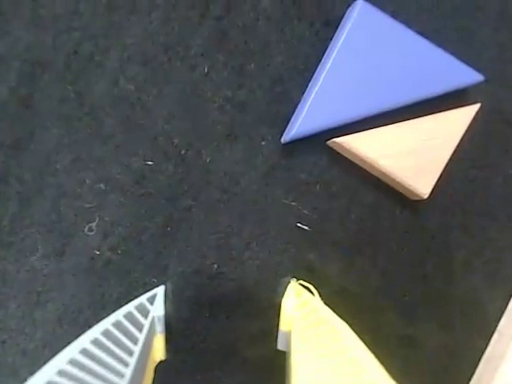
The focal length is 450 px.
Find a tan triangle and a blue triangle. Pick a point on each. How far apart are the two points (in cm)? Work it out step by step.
Tan triangle: at (409, 148), depth ≈ 13.9 cm
Blue triangle: at (379, 68), depth ≈ 13.8 cm
Offset in the image plane ≈ 2.6 cm
Depth offset = 13.9 − 13.8 = 0.1 cm
Straight-line distance = √(offset in the image plane² + depth offset²) = √(2.6² + 0.1²) = 2.6 cm
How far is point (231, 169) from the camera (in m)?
0.141
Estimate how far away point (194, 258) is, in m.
0.141
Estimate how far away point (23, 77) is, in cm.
13.4
